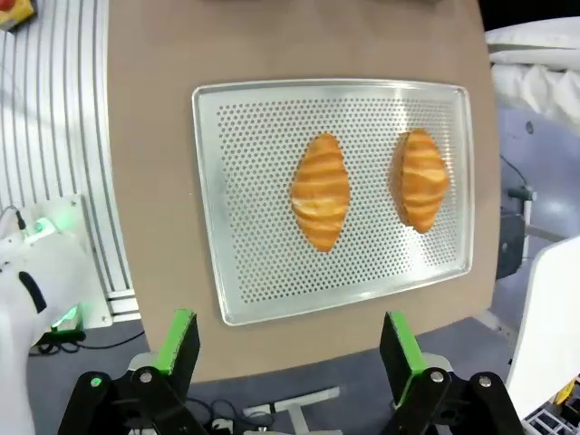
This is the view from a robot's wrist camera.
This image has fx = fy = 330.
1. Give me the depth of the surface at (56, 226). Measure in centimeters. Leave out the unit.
46.0
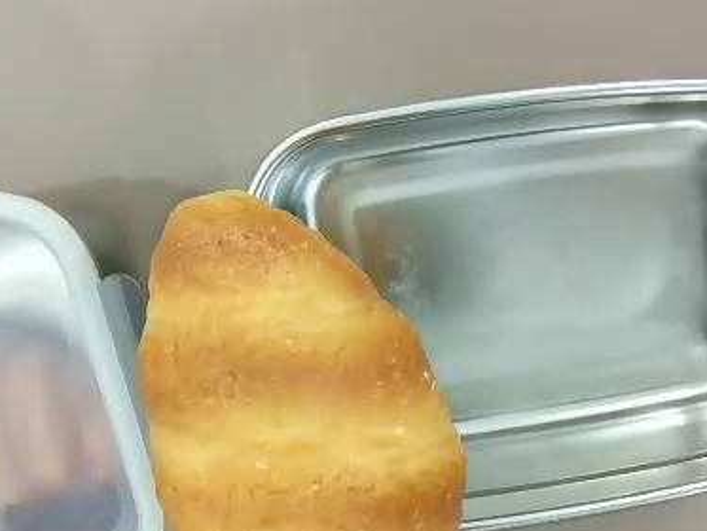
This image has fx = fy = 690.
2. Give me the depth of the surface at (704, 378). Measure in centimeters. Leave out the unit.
23.6
